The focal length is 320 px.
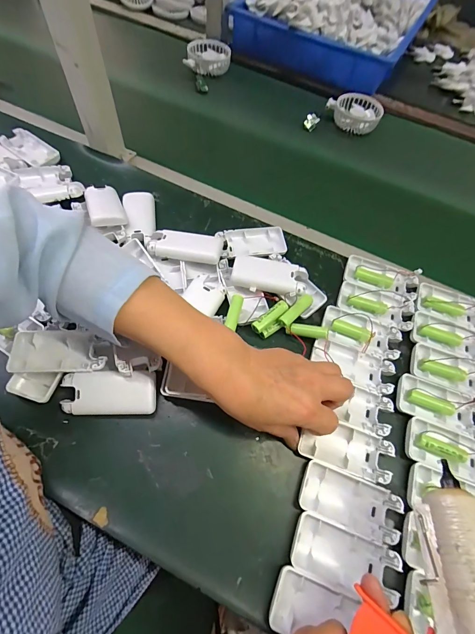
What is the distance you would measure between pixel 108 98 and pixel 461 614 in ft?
2.094

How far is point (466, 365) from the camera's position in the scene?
38.5 centimetres

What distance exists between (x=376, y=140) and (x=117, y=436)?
0.654 meters

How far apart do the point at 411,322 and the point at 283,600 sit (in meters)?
0.321

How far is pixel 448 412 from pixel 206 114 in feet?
2.102

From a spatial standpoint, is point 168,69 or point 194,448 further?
point 168,69

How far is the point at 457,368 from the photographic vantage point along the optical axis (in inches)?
14.87

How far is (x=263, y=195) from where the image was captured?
64.8cm

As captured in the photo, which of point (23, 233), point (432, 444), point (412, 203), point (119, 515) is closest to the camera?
point (23, 233)

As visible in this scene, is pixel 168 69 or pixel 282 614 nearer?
pixel 282 614

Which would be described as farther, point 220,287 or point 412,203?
point 412,203

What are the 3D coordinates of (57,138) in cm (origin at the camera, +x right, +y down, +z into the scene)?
(-29.1, -28.9, 52.1)

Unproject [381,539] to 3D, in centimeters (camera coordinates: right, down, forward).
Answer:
(13.4, 20.6, 29.9)

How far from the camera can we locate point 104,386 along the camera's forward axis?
0.328m

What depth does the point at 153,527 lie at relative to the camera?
300 millimetres

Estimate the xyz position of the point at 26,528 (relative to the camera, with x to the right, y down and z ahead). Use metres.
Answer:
(-0.154, 0.154, 0.235)

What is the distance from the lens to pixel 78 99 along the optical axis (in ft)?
1.475

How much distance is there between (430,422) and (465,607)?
0.559ft

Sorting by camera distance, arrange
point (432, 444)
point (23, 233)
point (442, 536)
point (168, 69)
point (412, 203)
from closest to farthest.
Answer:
point (442, 536) < point (23, 233) < point (432, 444) < point (412, 203) < point (168, 69)

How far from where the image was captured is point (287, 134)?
61.7cm

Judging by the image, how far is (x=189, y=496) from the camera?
315 millimetres

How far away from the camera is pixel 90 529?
1.137 ft

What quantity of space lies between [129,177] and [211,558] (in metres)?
0.494
